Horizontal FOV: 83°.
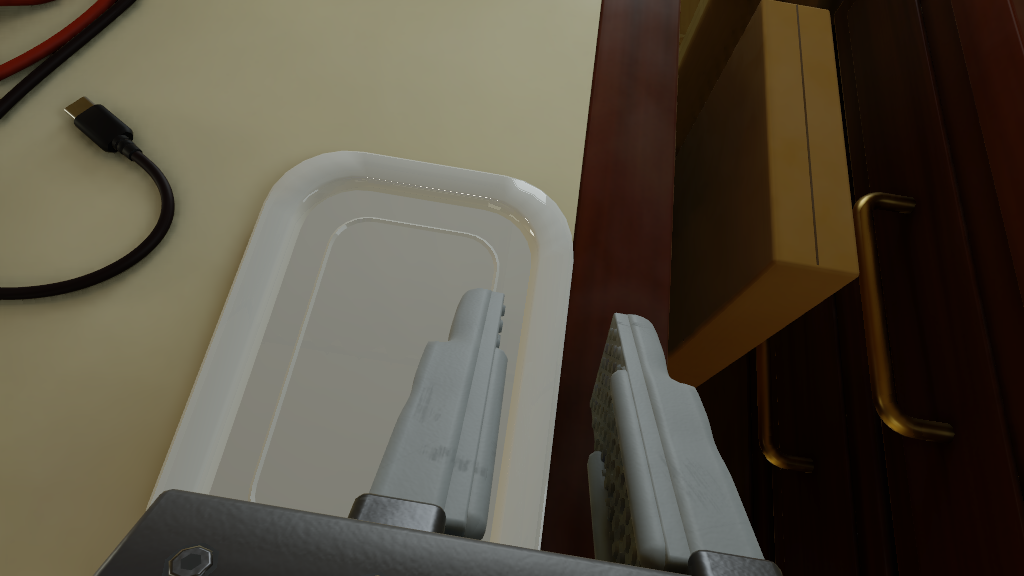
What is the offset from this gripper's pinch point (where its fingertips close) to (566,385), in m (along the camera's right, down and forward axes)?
(0.006, 0.013, 0.018)

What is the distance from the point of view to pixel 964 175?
0.277m

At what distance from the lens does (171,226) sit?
18.1 centimetres

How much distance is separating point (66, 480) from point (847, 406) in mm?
361

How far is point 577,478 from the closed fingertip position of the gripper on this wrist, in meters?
0.038

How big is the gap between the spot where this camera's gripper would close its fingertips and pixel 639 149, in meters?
0.092

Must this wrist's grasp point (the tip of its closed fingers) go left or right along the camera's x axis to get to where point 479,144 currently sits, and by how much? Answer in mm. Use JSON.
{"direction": "left", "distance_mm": 21}

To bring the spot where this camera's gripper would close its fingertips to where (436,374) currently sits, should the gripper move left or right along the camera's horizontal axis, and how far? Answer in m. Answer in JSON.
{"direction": "left", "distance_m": 0.024}

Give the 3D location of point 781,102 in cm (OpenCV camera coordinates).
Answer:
(12.4, -8.5, 26.8)

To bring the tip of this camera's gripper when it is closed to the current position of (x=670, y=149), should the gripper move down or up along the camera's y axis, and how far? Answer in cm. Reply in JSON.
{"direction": "up", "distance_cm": 6.5}

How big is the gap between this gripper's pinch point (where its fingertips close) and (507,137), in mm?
87

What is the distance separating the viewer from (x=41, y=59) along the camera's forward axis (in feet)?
0.664

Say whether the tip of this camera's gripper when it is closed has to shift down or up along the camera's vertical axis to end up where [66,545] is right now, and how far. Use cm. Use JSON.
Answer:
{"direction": "down", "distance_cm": 4.8}

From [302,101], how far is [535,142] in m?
0.083

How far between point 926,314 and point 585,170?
20.0 cm

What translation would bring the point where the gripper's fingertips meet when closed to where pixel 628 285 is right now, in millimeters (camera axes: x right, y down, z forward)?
(27, -17, 33)

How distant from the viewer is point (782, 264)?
23.5cm

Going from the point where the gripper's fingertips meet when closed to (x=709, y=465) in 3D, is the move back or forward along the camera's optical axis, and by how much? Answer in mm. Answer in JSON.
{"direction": "back", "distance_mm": 55}

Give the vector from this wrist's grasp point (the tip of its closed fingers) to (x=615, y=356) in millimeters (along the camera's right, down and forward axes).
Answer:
(14, 0, -20)

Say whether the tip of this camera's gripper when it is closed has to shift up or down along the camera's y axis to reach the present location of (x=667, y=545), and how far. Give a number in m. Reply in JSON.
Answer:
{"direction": "down", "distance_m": 0.020}
